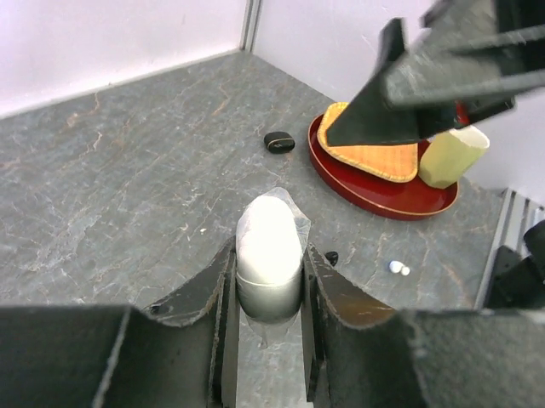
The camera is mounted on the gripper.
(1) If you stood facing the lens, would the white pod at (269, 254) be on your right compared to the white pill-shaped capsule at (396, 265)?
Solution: yes
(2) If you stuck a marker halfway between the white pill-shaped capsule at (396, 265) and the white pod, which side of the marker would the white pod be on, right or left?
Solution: left
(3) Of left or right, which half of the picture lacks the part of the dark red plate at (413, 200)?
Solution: left
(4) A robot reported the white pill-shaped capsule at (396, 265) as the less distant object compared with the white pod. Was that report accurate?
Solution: no
